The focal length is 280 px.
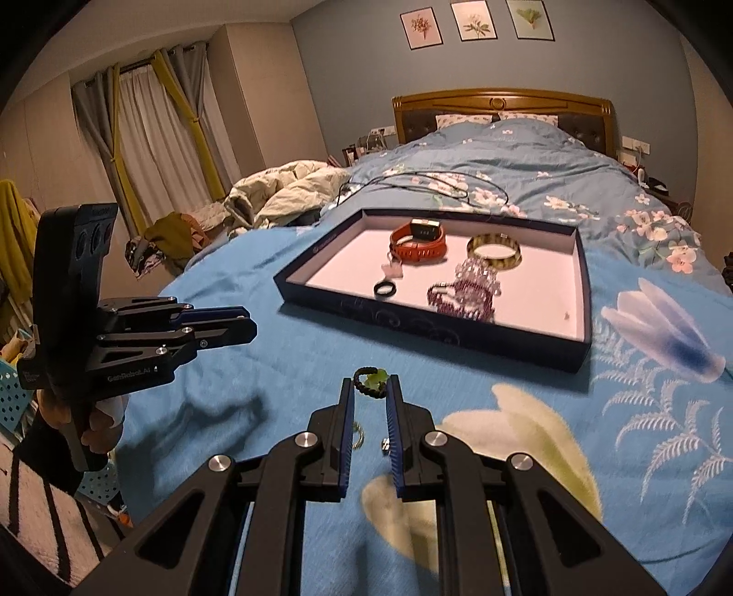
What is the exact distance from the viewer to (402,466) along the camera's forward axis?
0.237ft

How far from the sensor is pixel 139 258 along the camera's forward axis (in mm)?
1518

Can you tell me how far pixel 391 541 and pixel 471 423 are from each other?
8.4 cm

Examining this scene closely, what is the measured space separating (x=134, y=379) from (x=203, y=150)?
2.749m

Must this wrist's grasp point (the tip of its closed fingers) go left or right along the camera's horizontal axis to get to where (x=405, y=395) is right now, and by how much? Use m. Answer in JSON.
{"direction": "right", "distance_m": 0.024}

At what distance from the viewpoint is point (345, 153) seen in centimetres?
225.6

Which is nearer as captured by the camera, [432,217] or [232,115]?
[432,217]

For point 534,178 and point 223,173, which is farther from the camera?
point 223,173

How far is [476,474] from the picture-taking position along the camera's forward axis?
6.3 cm

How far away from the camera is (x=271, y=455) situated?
0.071 meters

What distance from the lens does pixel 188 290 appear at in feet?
1.306

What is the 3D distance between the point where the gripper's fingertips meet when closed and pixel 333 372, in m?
0.089

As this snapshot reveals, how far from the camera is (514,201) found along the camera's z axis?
27.60 inches

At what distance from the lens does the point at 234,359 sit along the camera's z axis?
24.9 centimetres

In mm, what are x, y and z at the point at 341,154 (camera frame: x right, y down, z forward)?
(-289, -1745, 2649)

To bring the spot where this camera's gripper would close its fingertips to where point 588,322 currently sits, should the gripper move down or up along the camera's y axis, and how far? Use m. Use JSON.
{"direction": "up", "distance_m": 0.033}

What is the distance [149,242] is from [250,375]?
2.165 m

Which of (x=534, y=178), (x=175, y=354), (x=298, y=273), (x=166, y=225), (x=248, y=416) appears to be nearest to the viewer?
(x=175, y=354)

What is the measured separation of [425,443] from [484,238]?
287 millimetres

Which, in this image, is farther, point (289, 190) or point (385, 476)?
point (289, 190)

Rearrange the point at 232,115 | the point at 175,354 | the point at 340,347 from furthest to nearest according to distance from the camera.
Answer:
the point at 232,115, the point at 340,347, the point at 175,354

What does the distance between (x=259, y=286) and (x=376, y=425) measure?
255 millimetres

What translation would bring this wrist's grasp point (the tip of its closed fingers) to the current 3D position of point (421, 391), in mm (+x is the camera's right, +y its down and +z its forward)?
(35, 13, 54)

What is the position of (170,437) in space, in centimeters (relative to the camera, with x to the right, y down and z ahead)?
(-17.3, 10.5, 18.5)

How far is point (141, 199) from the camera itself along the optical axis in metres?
1.649

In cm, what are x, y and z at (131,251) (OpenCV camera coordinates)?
(-172.6, -48.0, 147.2)

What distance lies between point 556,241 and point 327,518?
1.115 feet
